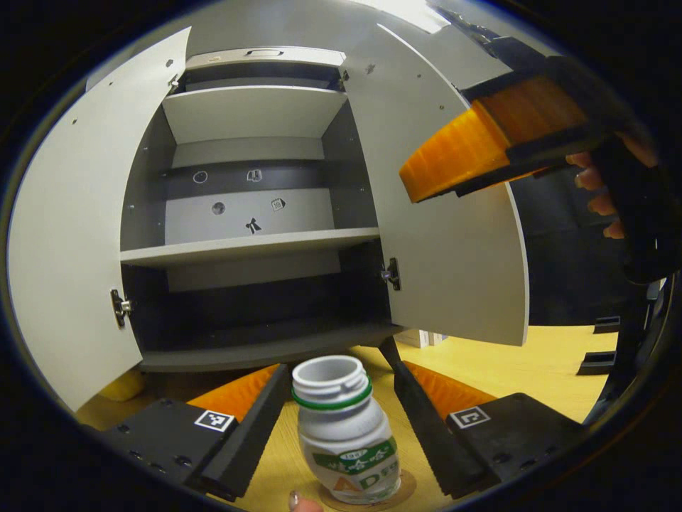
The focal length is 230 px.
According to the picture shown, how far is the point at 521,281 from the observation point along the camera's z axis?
0.613 feet

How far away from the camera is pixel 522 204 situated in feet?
1.58

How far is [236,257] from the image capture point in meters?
0.46

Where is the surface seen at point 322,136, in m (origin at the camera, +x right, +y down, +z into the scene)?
(-0.063, -0.467, 0.681)

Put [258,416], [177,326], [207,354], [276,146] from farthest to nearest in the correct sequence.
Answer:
[276,146], [177,326], [207,354], [258,416]

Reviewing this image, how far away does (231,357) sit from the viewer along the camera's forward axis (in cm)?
33.2

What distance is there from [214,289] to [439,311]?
0.53m

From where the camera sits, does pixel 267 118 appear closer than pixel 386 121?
No

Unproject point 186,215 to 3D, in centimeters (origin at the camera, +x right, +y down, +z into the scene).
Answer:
(-43.2, -13.3, 52.2)

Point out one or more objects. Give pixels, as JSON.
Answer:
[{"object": "coaster", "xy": [407, 491]}, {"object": "wooden table", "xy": [523, 363]}, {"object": "bottle", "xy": [347, 441]}]

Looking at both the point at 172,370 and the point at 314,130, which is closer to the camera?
the point at 172,370

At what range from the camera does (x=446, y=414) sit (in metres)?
0.07

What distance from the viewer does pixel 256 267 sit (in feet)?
1.88

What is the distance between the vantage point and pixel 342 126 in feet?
1.73

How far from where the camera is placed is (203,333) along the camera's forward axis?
47.1 centimetres

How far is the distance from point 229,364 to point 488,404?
375 mm

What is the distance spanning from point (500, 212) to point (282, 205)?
0.56 metres

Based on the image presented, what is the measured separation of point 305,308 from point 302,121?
64.1 cm
